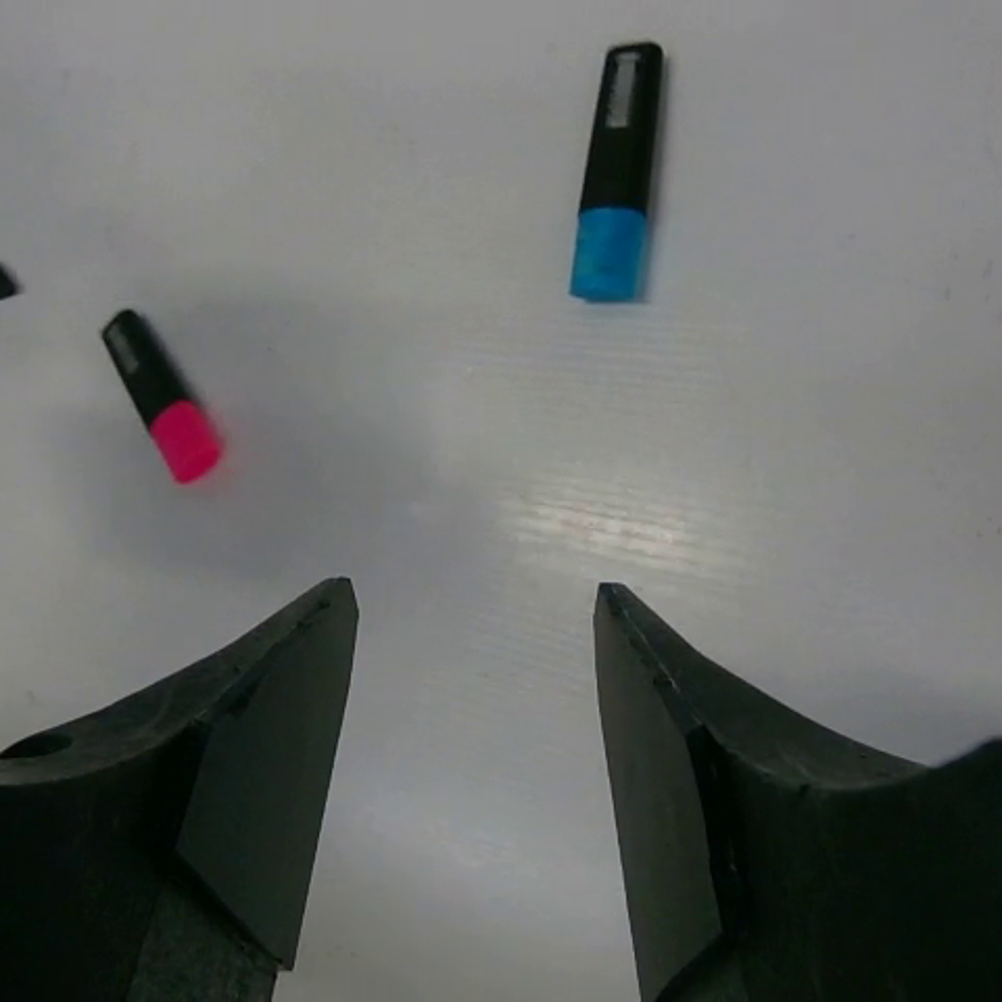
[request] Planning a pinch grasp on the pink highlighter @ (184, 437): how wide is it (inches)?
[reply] 1.0in
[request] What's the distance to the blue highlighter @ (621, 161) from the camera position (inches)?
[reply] 12.5in
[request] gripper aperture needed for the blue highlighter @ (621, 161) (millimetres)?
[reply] 25mm
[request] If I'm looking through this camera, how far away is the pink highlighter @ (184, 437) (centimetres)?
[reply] 38.5cm
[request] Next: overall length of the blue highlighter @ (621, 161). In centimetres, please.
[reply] 10.6cm
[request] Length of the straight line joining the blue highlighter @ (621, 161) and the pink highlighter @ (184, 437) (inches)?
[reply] 9.1in
